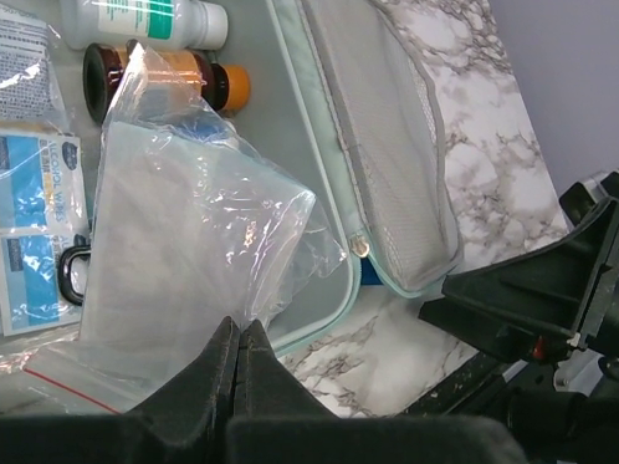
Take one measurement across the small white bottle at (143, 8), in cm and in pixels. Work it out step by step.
Physical span ≈ 9.9 cm
Edges: (61, 7), (222, 9)
Apparent span = √((222 - 61)² + (9 - 7)²) = 161 px
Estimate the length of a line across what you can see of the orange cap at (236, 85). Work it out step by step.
Physical span ≈ 2.7 cm
Edges: (236, 110), (237, 66)
Apparent span = √((237 - 236)² + (110 - 66)²) = 44 px
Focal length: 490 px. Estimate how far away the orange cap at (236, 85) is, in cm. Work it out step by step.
Depth = focal length × physical span / apparent span = 490 × 2.7 / 44 = 30.1 cm
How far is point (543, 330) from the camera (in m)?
0.300
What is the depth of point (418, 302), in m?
0.442
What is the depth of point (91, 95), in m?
0.290
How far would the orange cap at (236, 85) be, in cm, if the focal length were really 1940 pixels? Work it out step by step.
Depth = focal length × physical span / apparent span = 1940 × 2.7 / 44 = 119.0 cm
